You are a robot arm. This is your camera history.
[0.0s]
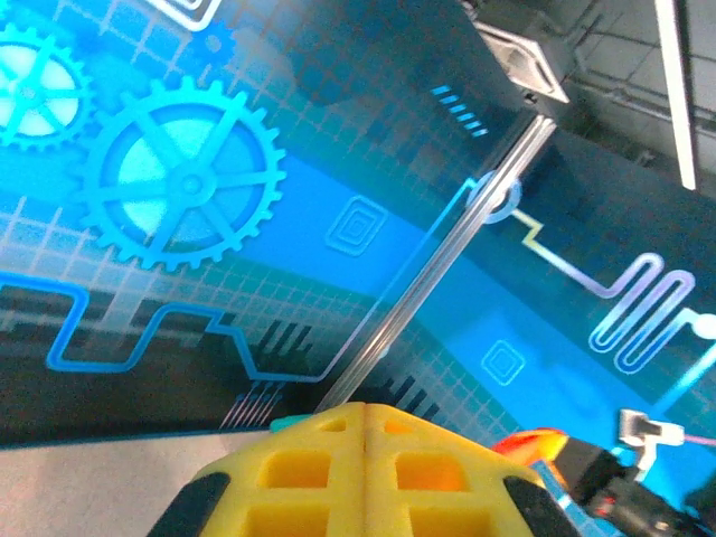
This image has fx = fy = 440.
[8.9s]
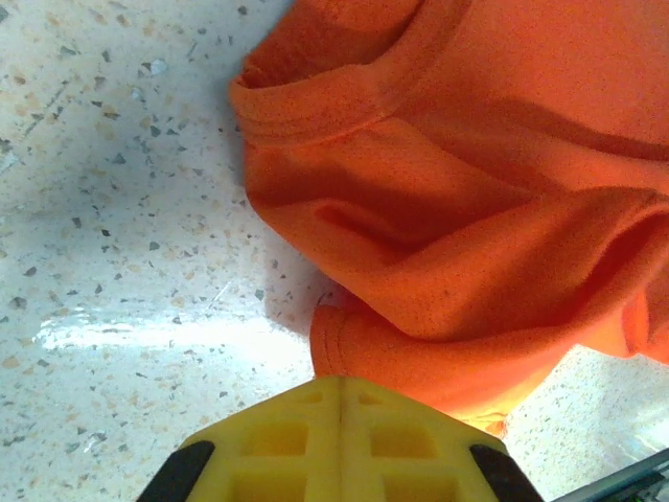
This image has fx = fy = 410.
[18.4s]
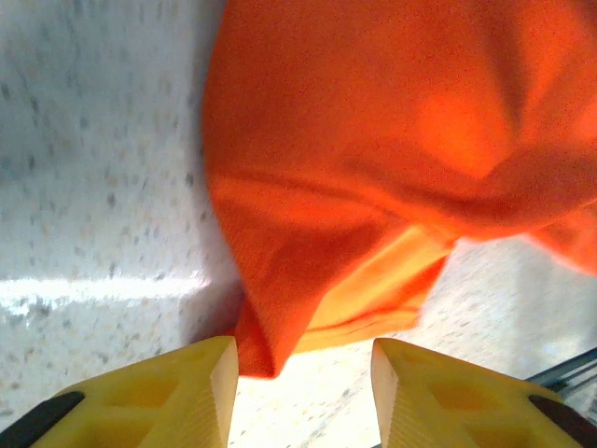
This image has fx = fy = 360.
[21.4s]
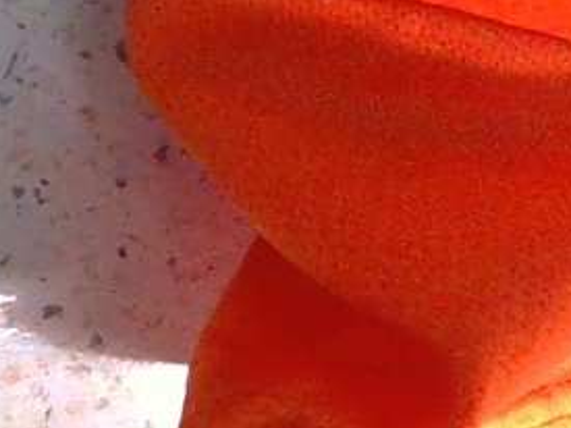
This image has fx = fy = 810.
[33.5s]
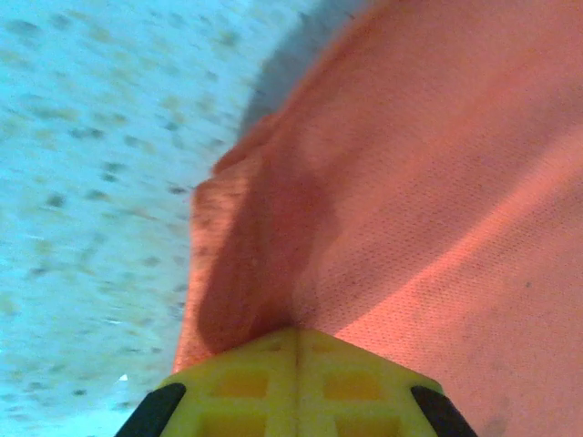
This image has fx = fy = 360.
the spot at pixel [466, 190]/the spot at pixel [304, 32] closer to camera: spot at pixel [304, 32]
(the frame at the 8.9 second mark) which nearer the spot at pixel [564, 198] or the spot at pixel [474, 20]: spot at pixel [564, 198]
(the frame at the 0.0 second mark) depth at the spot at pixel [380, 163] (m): 0.774
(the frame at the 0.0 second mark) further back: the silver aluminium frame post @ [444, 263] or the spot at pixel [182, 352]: silver aluminium frame post @ [444, 263]
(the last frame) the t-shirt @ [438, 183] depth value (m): 0.093
